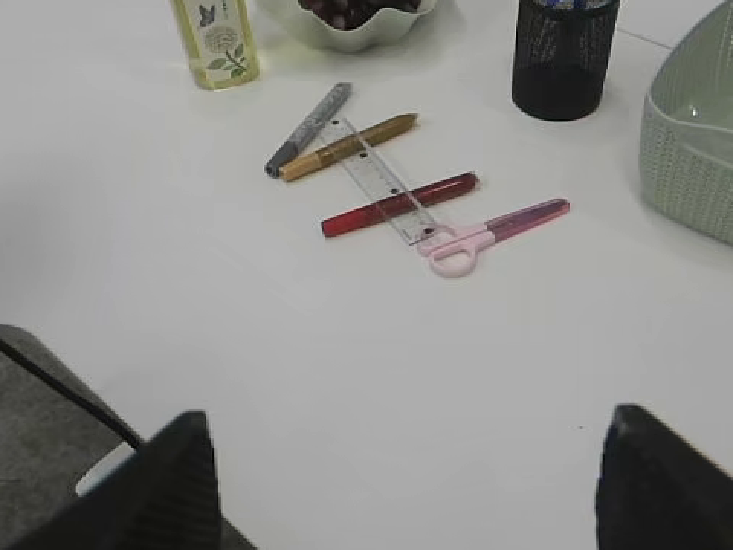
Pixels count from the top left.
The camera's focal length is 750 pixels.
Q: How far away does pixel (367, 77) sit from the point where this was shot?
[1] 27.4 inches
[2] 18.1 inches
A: 1
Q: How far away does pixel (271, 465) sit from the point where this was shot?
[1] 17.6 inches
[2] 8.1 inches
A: 1
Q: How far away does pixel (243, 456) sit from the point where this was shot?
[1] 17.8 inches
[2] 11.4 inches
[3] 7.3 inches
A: 1
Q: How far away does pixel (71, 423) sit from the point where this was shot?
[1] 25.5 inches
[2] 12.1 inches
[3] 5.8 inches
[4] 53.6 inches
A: 4
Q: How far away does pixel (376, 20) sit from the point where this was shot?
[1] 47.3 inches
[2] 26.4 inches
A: 2
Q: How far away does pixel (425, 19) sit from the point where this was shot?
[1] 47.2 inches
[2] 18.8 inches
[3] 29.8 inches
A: 3
